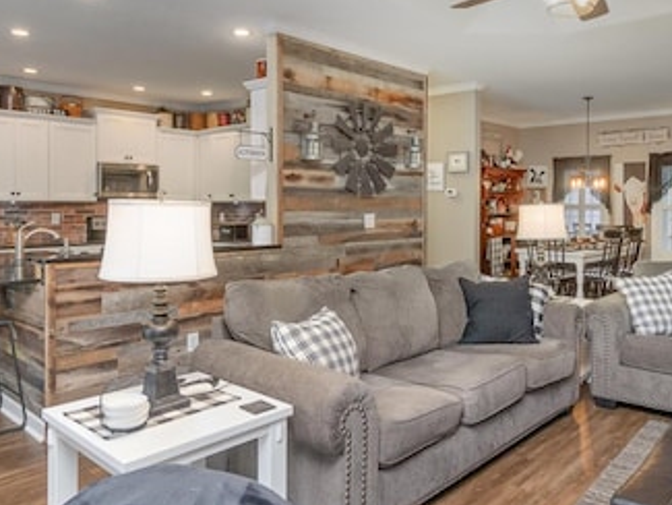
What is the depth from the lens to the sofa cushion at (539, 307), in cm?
376.2
